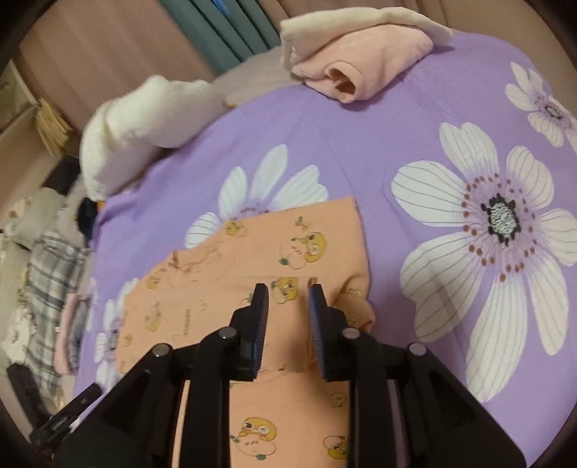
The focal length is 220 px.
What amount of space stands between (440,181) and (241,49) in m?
1.092

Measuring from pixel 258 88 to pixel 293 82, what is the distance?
112 millimetres

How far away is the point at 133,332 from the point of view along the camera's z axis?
10.16 inches

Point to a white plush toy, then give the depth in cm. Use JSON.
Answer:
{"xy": [144, 122], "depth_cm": 27.3}

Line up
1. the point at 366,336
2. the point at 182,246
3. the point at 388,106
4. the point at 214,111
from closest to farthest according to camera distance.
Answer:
1. the point at 366,336
2. the point at 388,106
3. the point at 182,246
4. the point at 214,111

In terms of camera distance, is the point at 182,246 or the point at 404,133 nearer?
the point at 404,133

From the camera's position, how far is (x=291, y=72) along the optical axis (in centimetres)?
43.1

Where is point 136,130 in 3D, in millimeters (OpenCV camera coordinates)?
(-264, -180, 283)

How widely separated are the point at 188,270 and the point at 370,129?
0.297 meters

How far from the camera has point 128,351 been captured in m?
0.239

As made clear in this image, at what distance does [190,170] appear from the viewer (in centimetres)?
37.0

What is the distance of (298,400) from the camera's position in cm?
13.0

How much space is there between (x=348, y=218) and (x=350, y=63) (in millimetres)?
194

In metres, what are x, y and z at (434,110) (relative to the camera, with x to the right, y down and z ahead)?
(0.181, -0.155, 0.199)

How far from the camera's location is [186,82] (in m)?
0.299

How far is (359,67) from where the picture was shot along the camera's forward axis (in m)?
0.200

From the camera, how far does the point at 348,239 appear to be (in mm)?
189

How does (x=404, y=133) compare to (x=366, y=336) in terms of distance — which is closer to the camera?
(x=366, y=336)
